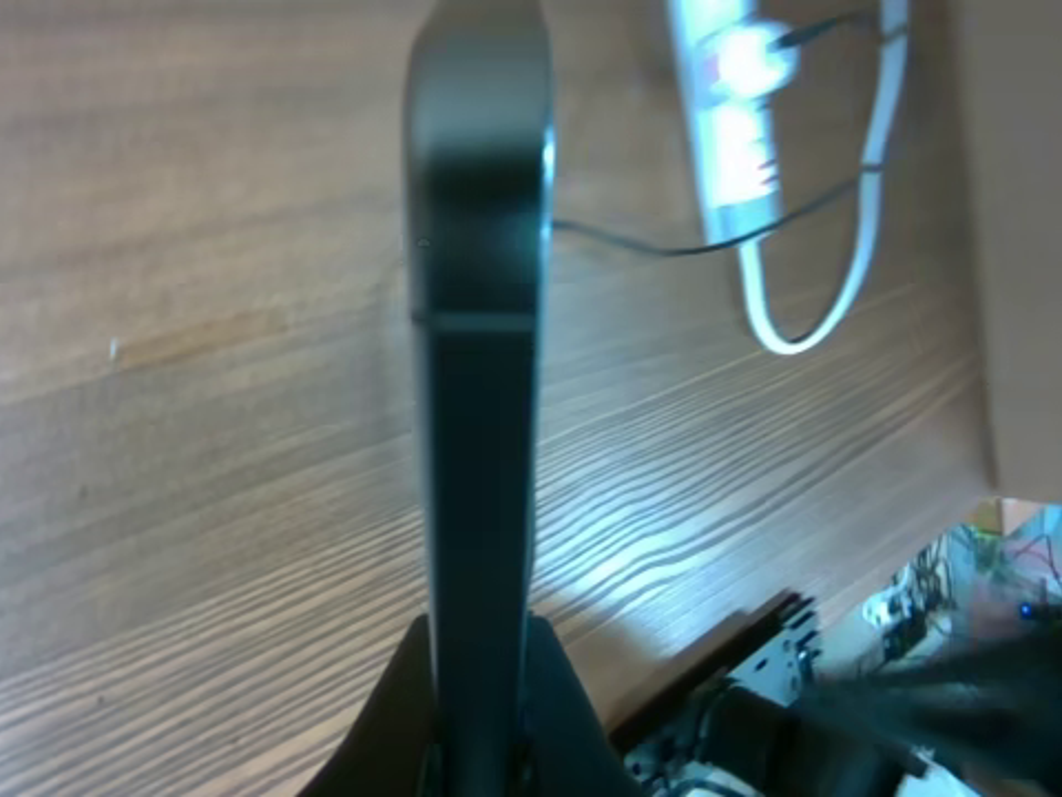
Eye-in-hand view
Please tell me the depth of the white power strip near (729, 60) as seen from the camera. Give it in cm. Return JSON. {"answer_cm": 48.4}
